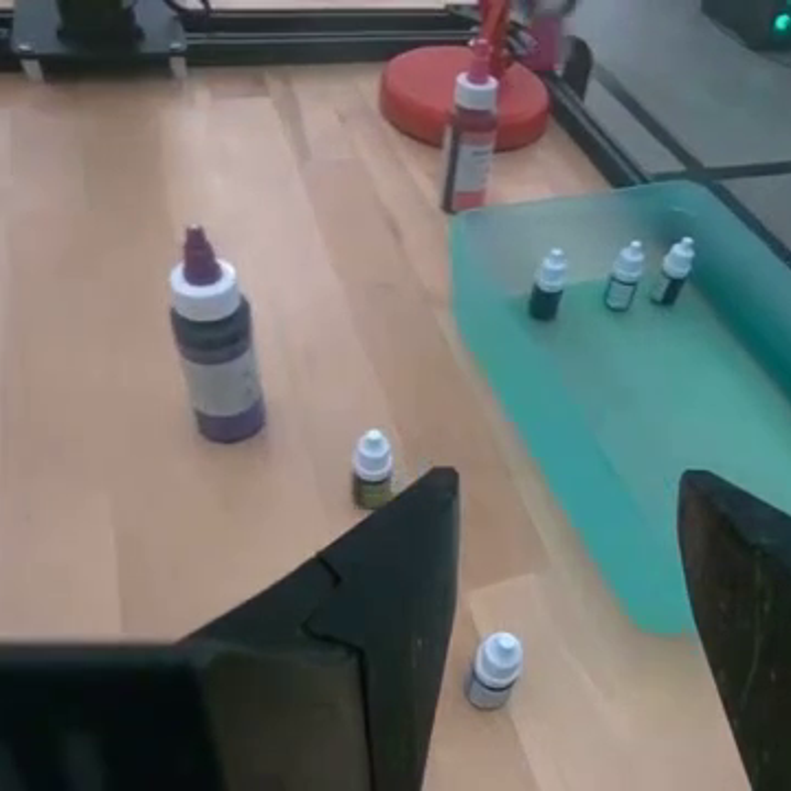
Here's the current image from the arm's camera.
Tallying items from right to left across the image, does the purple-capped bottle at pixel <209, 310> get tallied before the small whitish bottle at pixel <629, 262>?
no
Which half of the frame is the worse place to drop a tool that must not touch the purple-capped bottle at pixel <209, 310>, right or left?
left
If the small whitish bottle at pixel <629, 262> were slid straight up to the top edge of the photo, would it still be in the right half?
yes
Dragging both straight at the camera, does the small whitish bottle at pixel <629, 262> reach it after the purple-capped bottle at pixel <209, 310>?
yes
